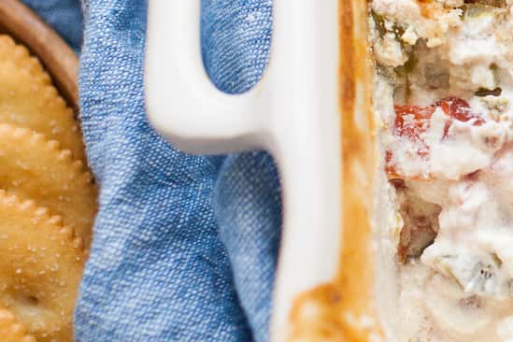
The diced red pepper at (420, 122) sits 36.7 centimeters from the camera.
